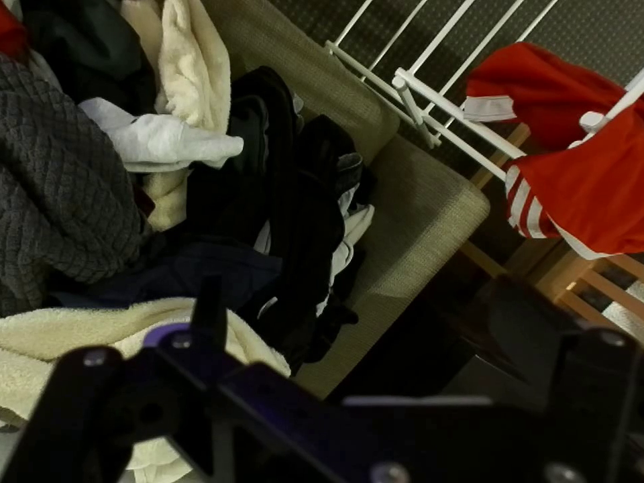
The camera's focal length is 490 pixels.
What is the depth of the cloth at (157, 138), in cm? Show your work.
Actual span ≈ 7.2 cm
Opposite edges: (150, 171), (163, 115)
Span in pixels = sqrt((163 - 150)^2 + (171 - 115)^2) = 57 px
Distance from the camera = focal length * actual span / span in pixels = 490 * 7.2 / 57 = 61.9 cm
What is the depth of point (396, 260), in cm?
90.3
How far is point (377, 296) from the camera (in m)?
0.92
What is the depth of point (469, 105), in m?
0.66
